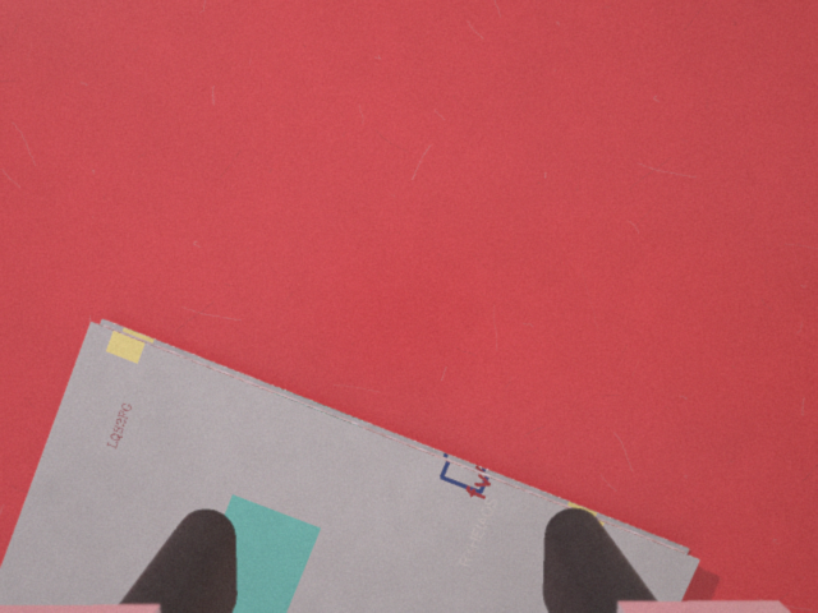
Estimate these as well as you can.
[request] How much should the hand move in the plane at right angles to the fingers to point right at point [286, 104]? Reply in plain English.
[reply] Go 37 millimetres to the left and 108 millimetres up.
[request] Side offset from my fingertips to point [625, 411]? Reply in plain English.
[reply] Roughly 88 millimetres to the right.
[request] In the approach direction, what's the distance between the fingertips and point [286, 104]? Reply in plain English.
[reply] Something like 128 millimetres.
